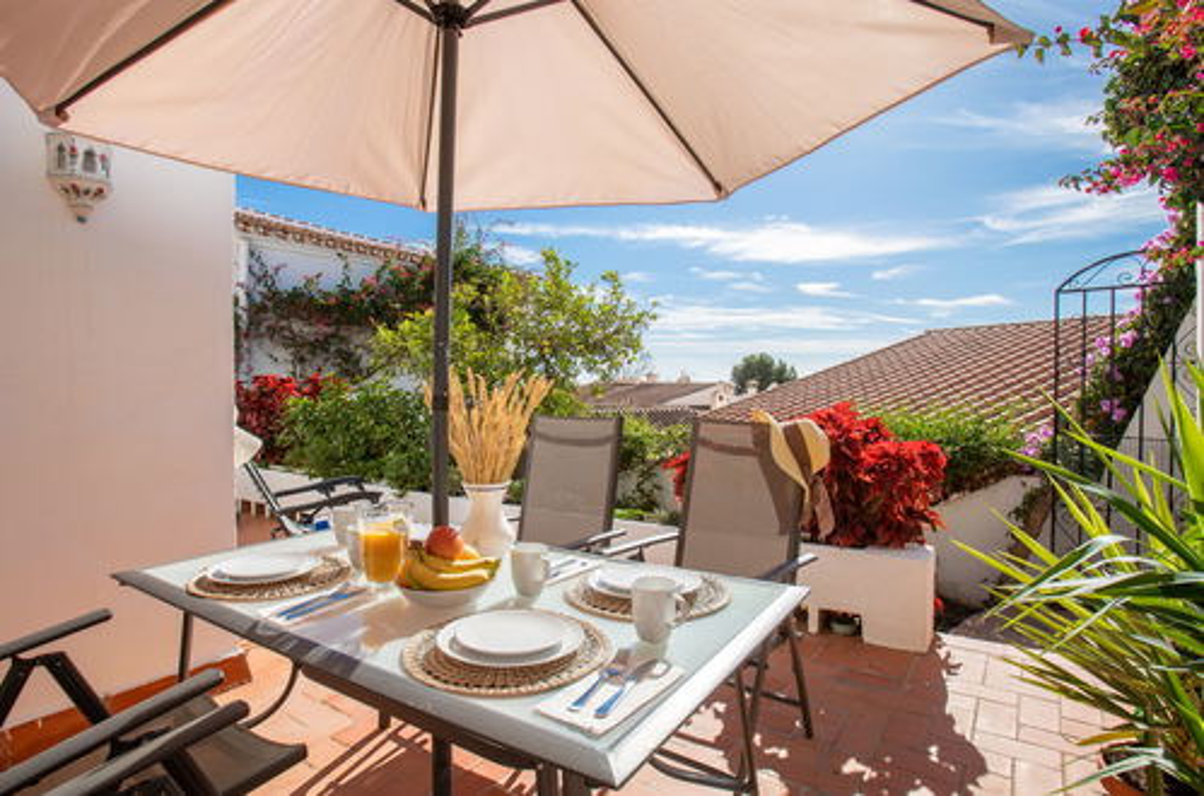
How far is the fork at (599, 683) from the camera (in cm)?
112.5
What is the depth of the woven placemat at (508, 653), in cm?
112.6
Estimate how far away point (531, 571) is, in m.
1.509
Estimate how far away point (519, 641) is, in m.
1.186
